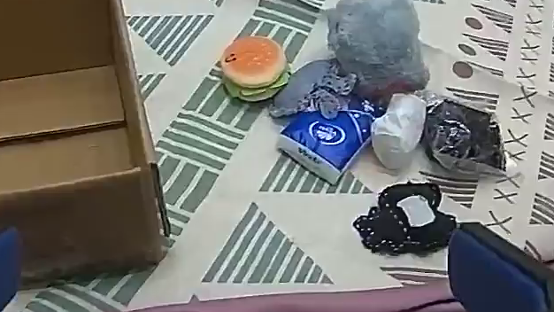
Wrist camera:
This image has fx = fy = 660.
**Question:** Quick one: tapping the grey fluffy plush to move it nearer the burger toy. left or right side, as seen in the image?
**Answer:** right

**Question:** Which side edge of the image is the open cardboard box near column 19, row 119 not close to, left or right?
**Answer:** right

**Question:** In OpenGL-style texture coordinates with v = 0 at the bottom of the image, which has the smaller v, the white wad or the burger toy?
**Answer:** the white wad

**Question:** If I drag the burger toy straight toward the black pouch, which way does it move in the image, right or left?
**Answer:** right

**Question:** Would you need to add to the white wad's x-coordinate to reach the centre's x?
**Answer:** no

**Question:** Pushing the white wad leftward: does that bring it nearer the image centre?
**Answer:** yes

